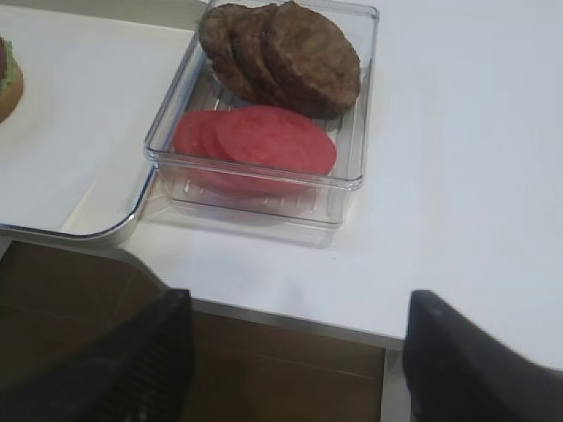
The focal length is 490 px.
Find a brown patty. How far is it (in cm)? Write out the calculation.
Position in the image: (310, 55)
Edges: (266, 28), (359, 89)
Span in pixels = sqrt((359 - 266)^2 + (89 - 28)^2) = 111 px
True span: about 8.4 cm
Distance = focal length * true span / span in pixels = 490 * 8.4 / 111 = 37.1 cm
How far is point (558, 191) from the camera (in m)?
0.356
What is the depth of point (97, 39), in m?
0.422
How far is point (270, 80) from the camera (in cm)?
34.4
